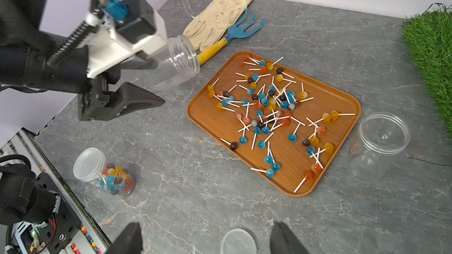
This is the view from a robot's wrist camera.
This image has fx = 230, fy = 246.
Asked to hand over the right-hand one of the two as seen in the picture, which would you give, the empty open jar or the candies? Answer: the empty open jar
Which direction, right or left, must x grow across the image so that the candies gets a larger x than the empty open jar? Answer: left
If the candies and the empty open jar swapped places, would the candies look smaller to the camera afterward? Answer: no
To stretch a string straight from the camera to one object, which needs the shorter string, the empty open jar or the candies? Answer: the empty open jar
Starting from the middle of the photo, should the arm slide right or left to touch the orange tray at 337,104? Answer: right
